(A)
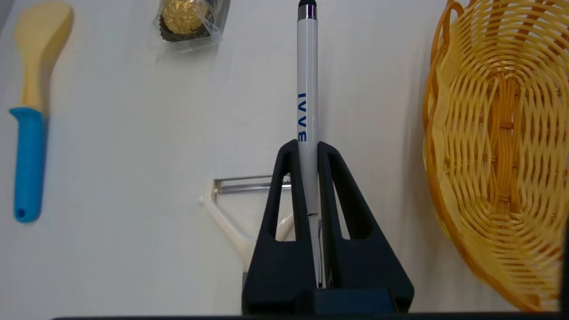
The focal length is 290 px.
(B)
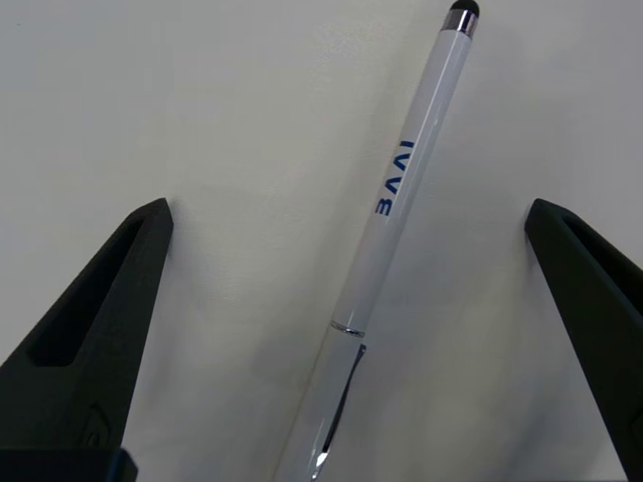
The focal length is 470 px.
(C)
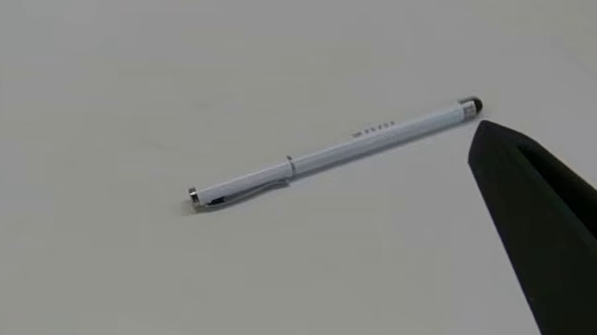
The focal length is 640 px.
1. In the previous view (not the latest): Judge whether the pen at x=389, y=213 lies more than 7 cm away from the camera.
Yes
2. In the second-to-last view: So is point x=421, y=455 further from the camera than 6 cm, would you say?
Yes
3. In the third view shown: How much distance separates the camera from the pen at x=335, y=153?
About 29.4 cm
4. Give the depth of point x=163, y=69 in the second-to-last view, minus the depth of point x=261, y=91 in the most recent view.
-22.0 cm
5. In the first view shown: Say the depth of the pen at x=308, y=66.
About 12.4 cm
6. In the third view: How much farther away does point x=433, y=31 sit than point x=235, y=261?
About 8.7 cm
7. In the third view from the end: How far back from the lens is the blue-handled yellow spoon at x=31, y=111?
About 21.1 cm
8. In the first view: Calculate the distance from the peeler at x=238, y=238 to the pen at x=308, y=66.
About 11.3 cm
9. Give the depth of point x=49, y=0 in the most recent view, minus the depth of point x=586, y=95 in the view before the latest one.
29.0 cm
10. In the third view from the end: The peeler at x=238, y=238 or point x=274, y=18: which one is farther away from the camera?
Point x=274, y=18
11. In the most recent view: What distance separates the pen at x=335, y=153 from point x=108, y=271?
About 11.3 cm
